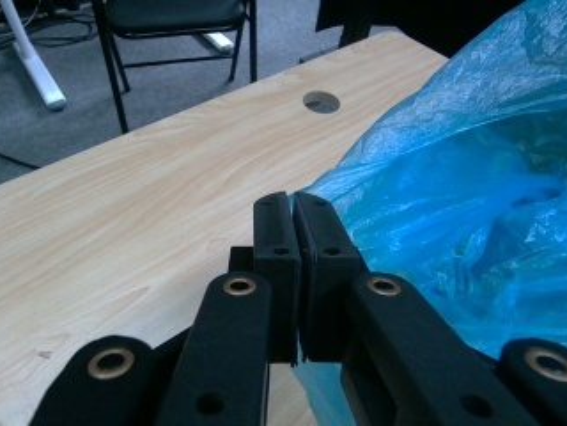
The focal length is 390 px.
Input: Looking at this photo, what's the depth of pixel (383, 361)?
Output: roughly 6.2 centimeters
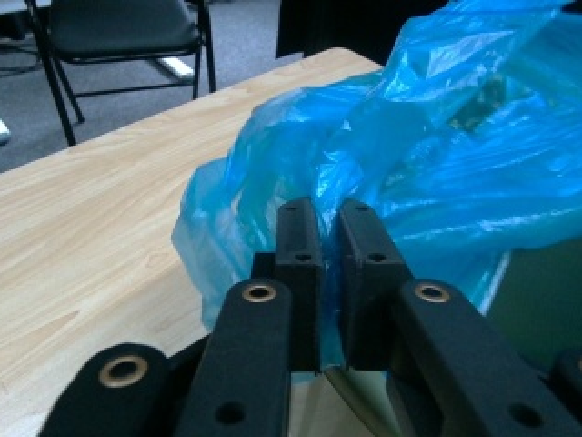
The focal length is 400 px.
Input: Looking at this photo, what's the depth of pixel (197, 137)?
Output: roughly 47.0 centimeters
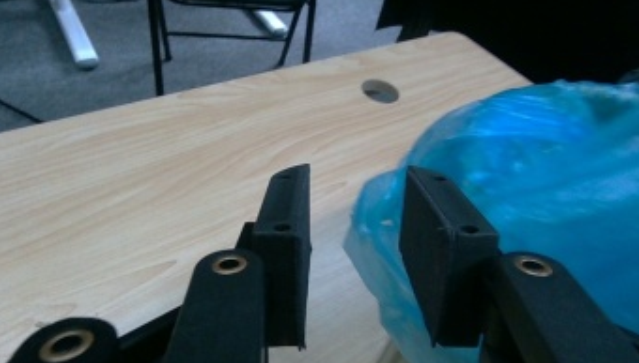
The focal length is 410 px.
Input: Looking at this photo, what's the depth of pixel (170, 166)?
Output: roughly 37.8 centimeters
